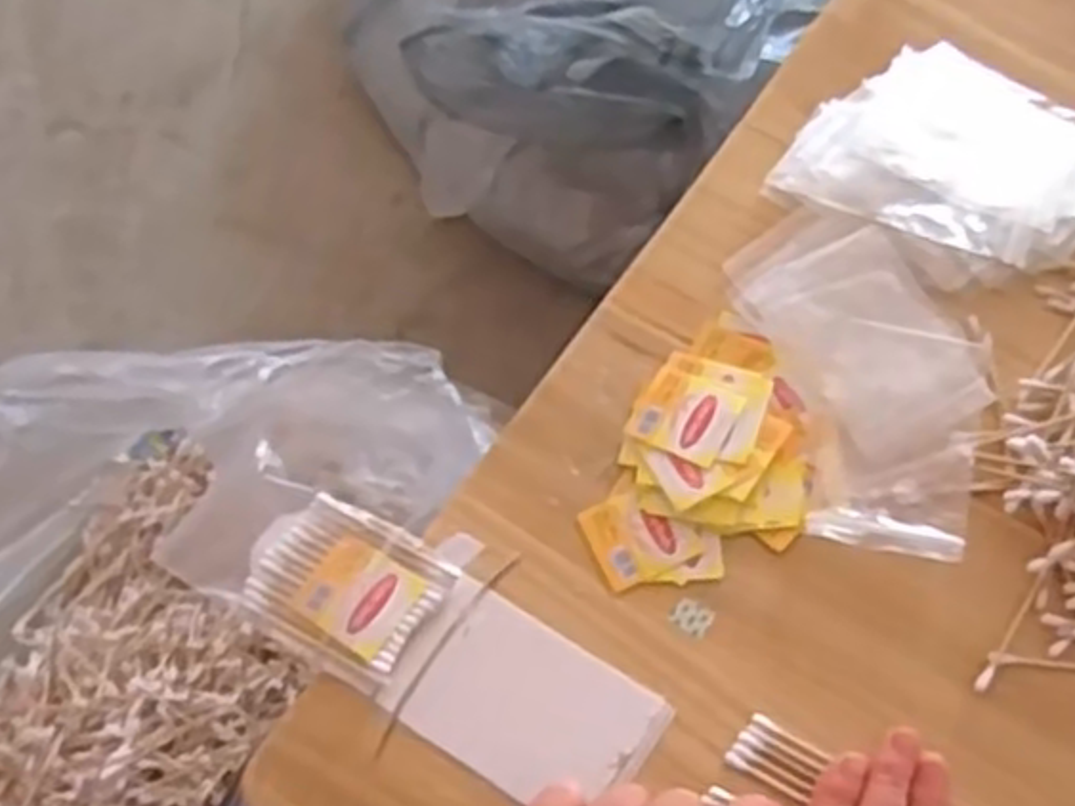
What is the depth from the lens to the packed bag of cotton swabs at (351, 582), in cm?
50.8
